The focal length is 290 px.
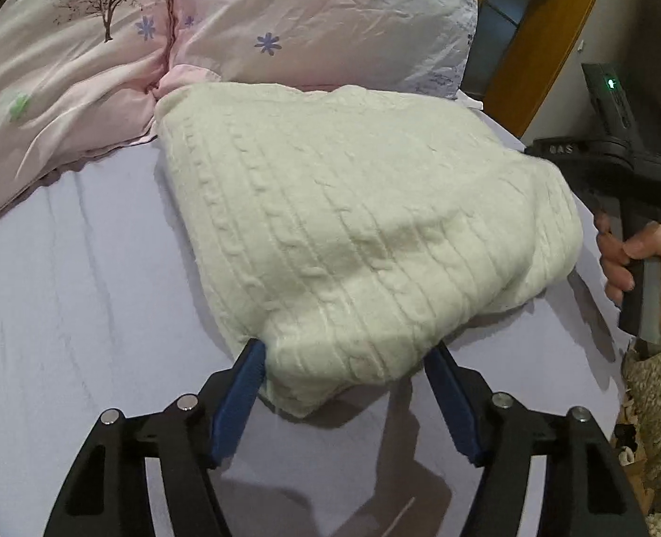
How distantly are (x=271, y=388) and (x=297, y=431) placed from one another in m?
0.021

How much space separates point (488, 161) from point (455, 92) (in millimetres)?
344

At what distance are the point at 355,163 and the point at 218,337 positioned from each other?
99 mm

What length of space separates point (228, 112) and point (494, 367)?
211mm

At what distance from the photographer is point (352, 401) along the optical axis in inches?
4.65

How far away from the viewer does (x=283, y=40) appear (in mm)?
210

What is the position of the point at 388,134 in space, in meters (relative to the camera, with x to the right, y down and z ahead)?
(0.032, -0.077, 0.153)

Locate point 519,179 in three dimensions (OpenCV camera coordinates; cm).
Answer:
(10.2, -4.9, 12.9)

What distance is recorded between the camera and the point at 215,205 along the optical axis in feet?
0.383

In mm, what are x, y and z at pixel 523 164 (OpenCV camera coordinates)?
(116, -64, 140)

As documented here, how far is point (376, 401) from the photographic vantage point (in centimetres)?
12.0

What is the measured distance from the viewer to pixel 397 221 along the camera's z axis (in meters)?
0.104

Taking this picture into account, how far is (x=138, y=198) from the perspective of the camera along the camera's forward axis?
15.5 centimetres

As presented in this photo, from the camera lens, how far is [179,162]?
0.136m

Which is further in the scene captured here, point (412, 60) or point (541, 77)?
point (541, 77)

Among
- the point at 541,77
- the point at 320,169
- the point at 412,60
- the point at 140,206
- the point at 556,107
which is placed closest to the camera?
the point at 320,169

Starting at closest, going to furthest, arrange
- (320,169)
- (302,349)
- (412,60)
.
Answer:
(302,349)
(320,169)
(412,60)

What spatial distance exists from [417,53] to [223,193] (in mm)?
334

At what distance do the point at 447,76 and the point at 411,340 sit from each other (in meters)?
0.424

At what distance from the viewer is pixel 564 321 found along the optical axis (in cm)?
17.0

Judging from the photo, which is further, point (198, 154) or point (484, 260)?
point (198, 154)

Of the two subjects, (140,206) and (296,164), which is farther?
(140,206)

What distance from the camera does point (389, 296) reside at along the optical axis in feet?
0.327
